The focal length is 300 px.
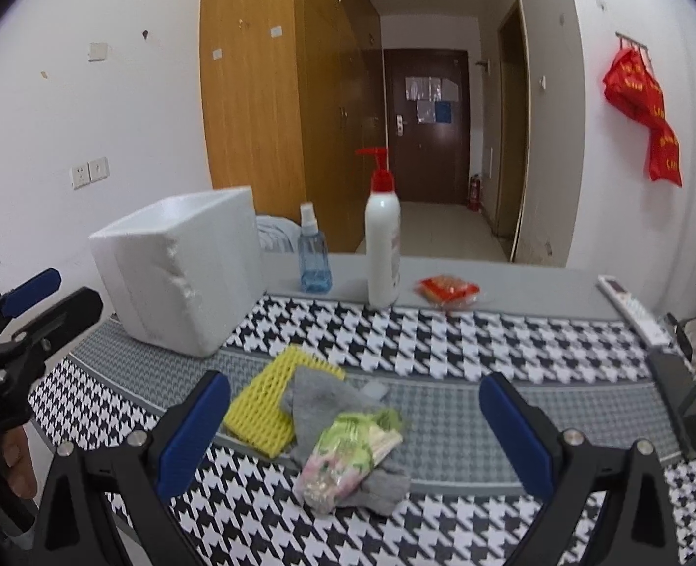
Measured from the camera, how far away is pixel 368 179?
8.831 ft

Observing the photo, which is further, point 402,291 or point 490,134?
point 490,134

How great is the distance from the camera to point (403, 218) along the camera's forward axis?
3.161 m

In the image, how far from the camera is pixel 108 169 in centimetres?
86.9

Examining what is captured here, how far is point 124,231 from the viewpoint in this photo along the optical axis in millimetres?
259

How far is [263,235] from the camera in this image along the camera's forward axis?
4.462 feet

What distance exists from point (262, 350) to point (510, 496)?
0.292m

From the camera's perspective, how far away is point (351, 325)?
1.200 ft

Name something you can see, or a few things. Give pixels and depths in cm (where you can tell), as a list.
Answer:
- foam box (181, 266): 26.8 cm
- yellow sponge (275, 402)

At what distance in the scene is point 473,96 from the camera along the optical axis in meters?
2.881

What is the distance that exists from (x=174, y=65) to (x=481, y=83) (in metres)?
3.288

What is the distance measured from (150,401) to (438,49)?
404.2 cm

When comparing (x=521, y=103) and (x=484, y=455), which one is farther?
(x=521, y=103)

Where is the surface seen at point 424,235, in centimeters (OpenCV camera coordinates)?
(70.3, -43.5, 268.8)

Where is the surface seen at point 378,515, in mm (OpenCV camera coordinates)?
(20, 162, 164)

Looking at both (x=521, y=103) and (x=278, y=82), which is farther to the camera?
(x=521, y=103)

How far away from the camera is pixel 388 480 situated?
170 millimetres

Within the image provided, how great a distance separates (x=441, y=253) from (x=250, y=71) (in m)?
1.894
